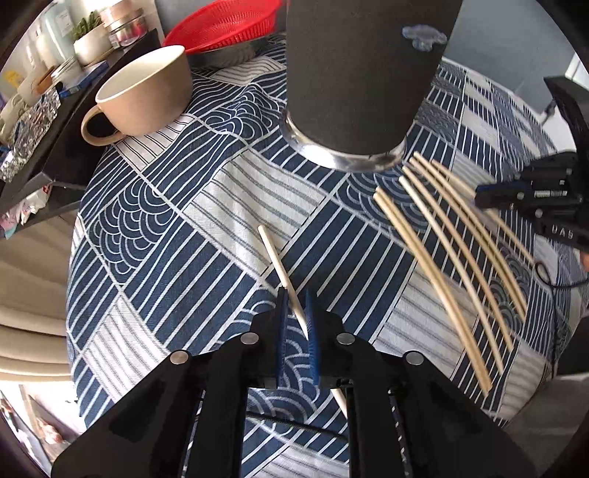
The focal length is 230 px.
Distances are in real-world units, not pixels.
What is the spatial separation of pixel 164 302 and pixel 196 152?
0.396 feet

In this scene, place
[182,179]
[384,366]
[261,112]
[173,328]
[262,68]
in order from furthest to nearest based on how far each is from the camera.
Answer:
[262,68] → [261,112] → [182,179] → [173,328] → [384,366]

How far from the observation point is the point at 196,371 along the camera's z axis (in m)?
0.065

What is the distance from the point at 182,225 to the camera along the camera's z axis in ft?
0.460

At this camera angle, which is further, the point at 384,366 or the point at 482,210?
the point at 482,210

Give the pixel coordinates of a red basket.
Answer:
(224, 26)

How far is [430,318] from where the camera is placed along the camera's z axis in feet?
0.408

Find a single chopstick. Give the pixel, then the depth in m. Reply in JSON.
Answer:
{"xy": [281, 274], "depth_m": 0.131}

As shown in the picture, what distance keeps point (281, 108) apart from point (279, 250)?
14.2cm

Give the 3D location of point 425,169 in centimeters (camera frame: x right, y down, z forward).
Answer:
(11.5, -6.1, 16.8)

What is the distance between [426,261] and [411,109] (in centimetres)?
10.4

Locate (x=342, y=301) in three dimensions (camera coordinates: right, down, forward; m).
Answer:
(0.028, 0.037, 0.129)

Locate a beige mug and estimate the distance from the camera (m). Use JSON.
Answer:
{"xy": [144, 97], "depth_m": 0.129}

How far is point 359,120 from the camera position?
0.125 metres

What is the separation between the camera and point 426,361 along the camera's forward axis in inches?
2.39

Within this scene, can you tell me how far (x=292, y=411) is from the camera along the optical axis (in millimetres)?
103

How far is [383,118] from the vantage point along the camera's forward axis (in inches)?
4.80

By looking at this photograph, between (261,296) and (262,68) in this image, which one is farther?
(262,68)

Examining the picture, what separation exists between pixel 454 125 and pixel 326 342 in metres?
0.288

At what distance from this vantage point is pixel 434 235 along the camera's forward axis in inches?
5.76
